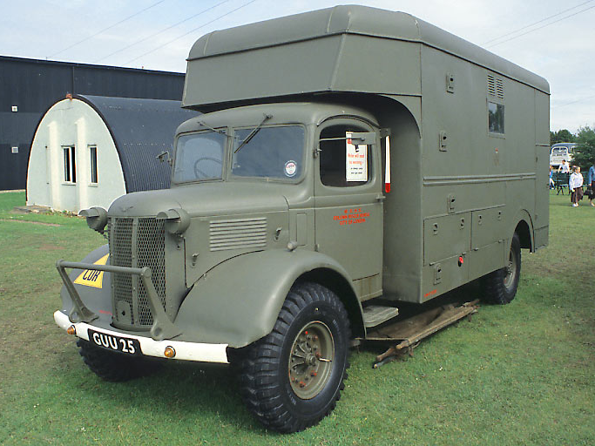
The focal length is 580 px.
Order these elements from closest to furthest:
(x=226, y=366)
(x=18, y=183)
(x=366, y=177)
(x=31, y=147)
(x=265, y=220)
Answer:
(x=226, y=366) < (x=265, y=220) < (x=366, y=177) < (x=31, y=147) < (x=18, y=183)

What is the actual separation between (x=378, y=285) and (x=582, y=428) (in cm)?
220

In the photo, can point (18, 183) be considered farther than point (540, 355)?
Yes

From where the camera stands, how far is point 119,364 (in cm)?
510

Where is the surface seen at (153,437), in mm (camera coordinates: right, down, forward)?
(-1022, 1526, 4144)

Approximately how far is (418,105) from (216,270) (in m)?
2.64

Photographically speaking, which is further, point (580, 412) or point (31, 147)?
point (31, 147)

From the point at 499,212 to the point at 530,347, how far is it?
201 cm

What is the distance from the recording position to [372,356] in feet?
19.1

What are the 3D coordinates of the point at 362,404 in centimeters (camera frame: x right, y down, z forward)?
(53, 146, 470)

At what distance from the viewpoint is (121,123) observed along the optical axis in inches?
730

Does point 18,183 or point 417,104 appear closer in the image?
point 417,104

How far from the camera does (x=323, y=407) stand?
4.40 m

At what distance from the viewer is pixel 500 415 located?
4.45 meters

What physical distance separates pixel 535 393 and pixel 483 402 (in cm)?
52

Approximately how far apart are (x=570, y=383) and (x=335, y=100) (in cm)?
323

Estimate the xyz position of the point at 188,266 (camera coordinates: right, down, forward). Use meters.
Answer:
(-0.79, 0.31, 4.25)

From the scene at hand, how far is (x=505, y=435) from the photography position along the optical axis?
13.6 ft

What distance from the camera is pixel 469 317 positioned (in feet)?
23.3

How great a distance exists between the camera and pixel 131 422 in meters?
4.39

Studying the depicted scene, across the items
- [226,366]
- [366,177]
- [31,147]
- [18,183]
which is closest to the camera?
[226,366]

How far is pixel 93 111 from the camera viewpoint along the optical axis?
62.4 ft

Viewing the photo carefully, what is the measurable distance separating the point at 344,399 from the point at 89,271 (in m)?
2.43
